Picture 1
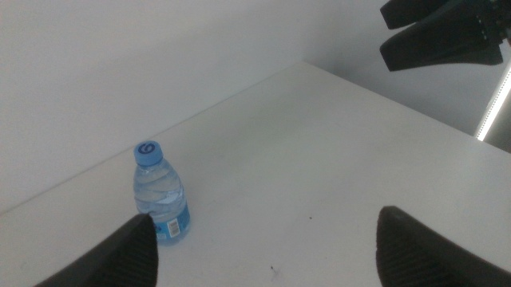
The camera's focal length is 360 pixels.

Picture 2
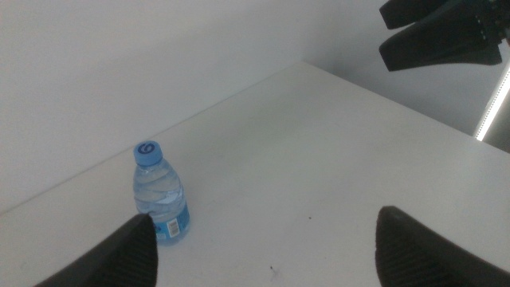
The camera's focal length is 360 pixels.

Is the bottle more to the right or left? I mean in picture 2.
left
